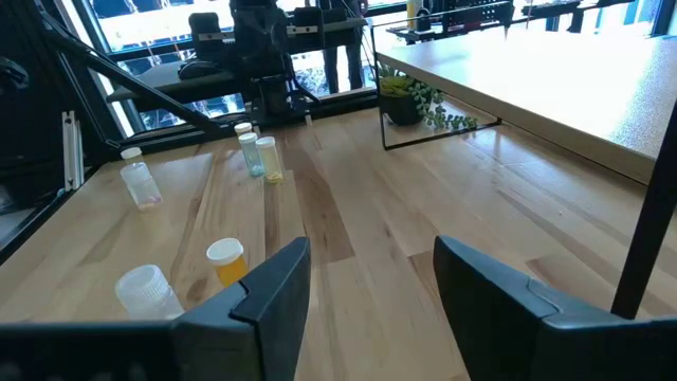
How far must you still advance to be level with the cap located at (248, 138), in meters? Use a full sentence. Moving straight along its axis, the tool tip reaches the level of the cap located at (248, 138) after 0.392 meters.
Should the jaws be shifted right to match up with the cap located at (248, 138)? no
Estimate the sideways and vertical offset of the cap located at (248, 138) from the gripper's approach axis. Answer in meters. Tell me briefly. Shift 0.152 meters to the left and 0.046 meters down.
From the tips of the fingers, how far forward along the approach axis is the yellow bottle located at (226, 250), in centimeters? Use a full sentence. Only counting the approach direction, the yellow bottle located at (226, 250) is forward of the fingertip plane by 13.7 centimeters.
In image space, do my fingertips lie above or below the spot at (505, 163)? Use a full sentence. The fingertips appear below the spot at (505, 163) in the picture.
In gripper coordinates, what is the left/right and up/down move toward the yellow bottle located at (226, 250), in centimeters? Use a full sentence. Move the gripper 10.3 centimeters to the left and 8.1 centimeters down.
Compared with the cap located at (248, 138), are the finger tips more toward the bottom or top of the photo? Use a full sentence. The finger tips are closer to the bottom edge than the cap located at (248, 138).
